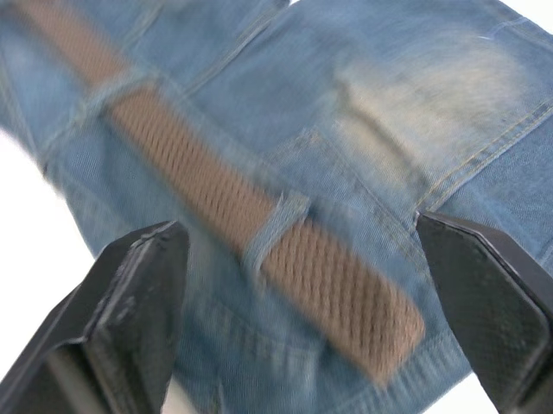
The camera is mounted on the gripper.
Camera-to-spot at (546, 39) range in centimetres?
22.6 centimeters
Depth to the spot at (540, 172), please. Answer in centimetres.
17.5 centimeters
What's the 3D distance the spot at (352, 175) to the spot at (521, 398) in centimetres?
12.3 centimeters
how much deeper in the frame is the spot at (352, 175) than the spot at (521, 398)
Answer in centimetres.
11.2 centimeters
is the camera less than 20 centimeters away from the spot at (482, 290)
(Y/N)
Y
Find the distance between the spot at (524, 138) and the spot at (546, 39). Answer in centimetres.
9.4 centimeters
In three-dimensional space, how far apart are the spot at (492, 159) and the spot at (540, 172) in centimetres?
2.3 centimeters
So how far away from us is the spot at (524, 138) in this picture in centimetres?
18.7 centimeters
